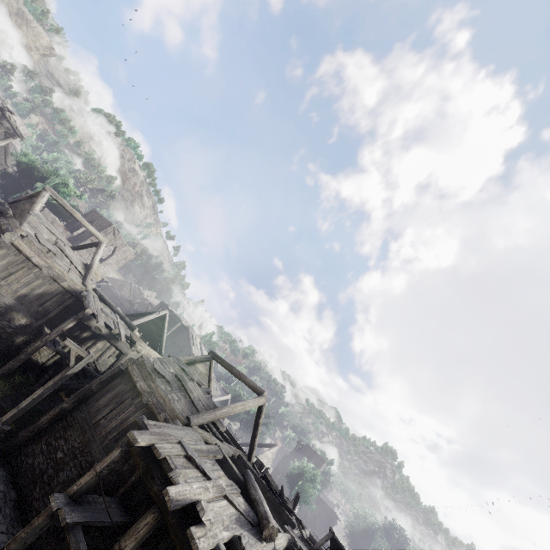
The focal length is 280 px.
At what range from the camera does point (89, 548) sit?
28.7 feet

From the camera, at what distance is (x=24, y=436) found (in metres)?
11.5

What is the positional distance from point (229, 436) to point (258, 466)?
130 inches

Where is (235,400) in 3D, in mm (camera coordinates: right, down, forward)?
(-6535, 20587, 44969)

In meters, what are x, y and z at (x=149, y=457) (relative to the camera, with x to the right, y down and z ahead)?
(-3.71, 5.42, 8.16)

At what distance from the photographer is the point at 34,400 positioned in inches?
430

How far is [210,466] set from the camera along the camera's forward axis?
30.3ft

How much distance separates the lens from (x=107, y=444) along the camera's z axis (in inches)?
429

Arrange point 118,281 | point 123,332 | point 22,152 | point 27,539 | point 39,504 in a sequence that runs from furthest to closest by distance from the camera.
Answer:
point 118,281 → point 22,152 → point 123,332 → point 39,504 → point 27,539

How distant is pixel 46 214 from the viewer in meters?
31.0

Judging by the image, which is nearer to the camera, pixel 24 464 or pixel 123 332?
pixel 24 464

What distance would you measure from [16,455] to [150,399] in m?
5.72

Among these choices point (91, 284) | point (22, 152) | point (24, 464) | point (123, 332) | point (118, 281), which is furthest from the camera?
point (118, 281)

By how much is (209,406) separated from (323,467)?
47.5 meters

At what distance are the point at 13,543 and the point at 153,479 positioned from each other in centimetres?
386

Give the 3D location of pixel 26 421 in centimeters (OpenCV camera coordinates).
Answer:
(-1302, 767, 1439)

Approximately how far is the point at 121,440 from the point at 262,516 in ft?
20.9

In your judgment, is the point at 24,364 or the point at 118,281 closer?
the point at 24,364

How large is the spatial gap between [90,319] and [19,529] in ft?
32.6

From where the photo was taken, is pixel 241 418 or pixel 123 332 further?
pixel 241 418

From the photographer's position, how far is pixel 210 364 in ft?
59.2

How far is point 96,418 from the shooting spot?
11.7m

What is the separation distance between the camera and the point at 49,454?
438 inches
